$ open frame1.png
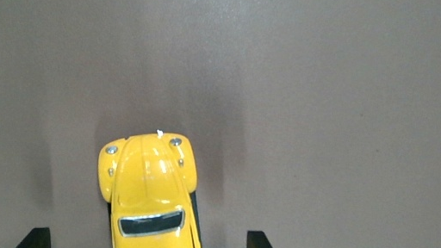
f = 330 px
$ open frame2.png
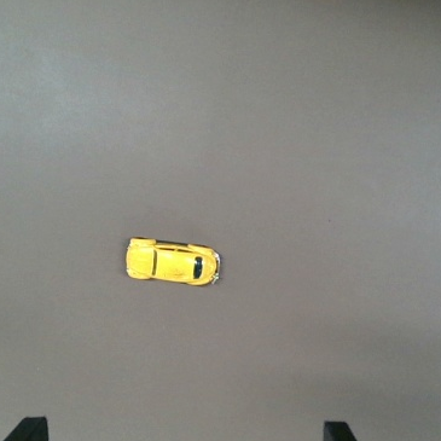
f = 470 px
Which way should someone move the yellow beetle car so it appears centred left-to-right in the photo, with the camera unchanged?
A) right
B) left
A
